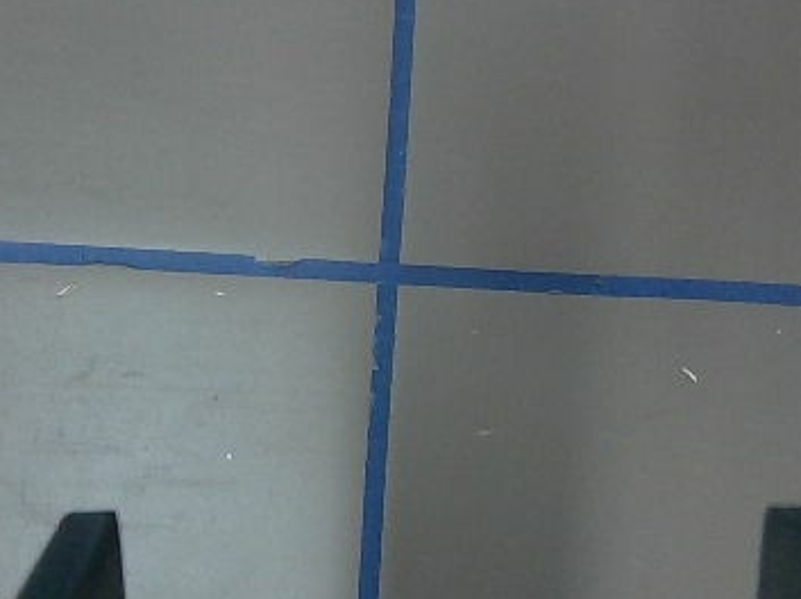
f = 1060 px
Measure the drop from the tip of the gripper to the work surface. about 34.7 centimeters
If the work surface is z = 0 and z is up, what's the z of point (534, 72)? about 0.0 centimeters
